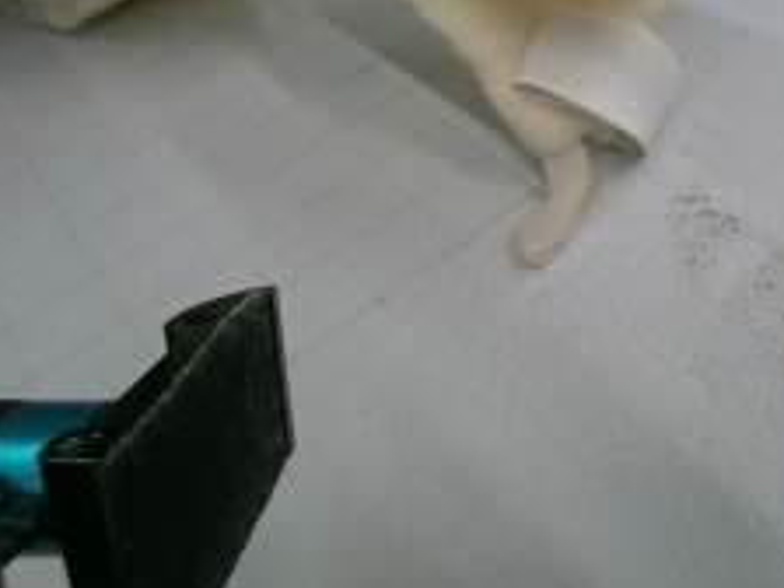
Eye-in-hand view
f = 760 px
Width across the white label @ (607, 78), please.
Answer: The white label @ (607, 78): about 3.8 cm.
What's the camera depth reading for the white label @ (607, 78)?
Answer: About 18.4 cm from the camera.
